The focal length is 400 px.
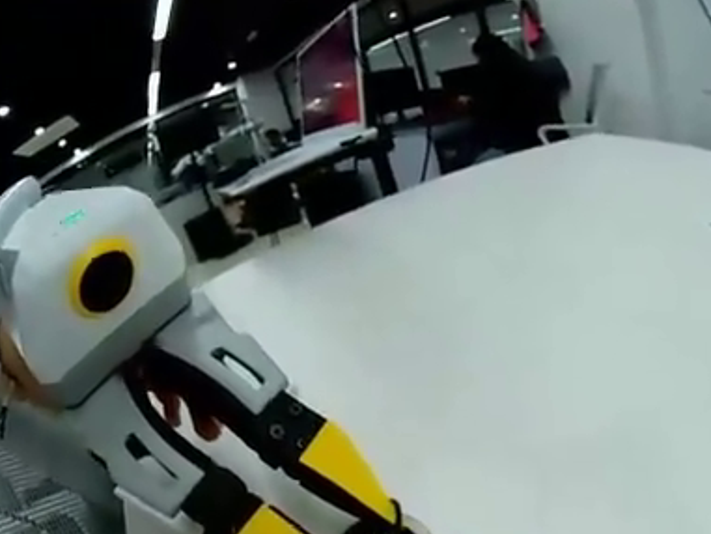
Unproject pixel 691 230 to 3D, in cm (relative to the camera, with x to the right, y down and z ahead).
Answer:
(32.4, -5.6, 28.8)

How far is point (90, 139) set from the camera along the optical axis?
364.5 centimetres

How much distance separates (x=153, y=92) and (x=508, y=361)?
4.63 m

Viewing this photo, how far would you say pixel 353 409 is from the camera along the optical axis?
0.723 ft

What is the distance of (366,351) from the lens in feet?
0.88

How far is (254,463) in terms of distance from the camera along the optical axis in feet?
0.66

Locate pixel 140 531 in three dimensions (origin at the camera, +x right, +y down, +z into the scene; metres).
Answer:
(-0.136, 0.148, 0.174)

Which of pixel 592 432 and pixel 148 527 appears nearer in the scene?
pixel 592 432

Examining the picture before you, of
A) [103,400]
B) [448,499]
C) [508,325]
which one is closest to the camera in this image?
[103,400]

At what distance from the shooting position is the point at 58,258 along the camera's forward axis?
95 millimetres

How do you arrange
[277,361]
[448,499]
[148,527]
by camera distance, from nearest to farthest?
1. [448,499]
2. [148,527]
3. [277,361]

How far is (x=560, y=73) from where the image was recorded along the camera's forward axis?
171.7 centimetres

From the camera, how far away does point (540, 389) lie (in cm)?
18.8

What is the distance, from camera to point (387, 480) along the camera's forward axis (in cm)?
16.8

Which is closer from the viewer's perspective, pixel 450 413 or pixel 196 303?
pixel 196 303

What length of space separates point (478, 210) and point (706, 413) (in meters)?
0.37

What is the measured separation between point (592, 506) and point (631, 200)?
0.40 metres

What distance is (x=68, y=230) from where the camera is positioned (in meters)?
0.10

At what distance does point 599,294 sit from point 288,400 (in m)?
0.23

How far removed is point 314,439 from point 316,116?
756mm

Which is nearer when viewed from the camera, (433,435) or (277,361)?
(433,435)

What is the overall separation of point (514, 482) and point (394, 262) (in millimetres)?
268

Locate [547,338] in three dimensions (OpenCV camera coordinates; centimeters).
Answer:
(11.9, 4.1, 22.2)
